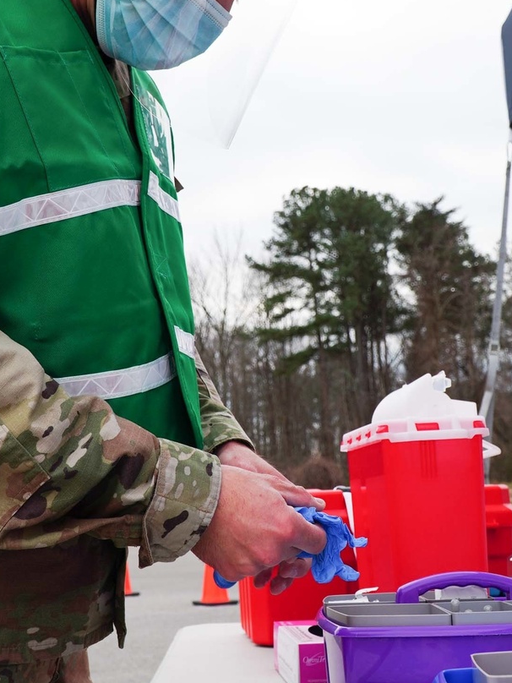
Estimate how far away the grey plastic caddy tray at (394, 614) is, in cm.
130.1
